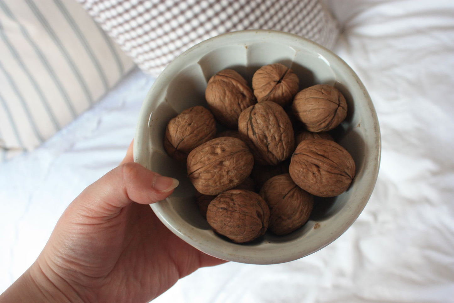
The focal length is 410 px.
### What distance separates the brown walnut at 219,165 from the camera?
approx. 24.7cm

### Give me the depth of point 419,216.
approx. 36.2cm

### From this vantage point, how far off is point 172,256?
approx. 33.2cm

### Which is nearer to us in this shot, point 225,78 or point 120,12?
point 225,78

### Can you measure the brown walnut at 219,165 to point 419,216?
approx. 21.5cm

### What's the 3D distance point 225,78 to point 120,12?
approx. 14.0cm

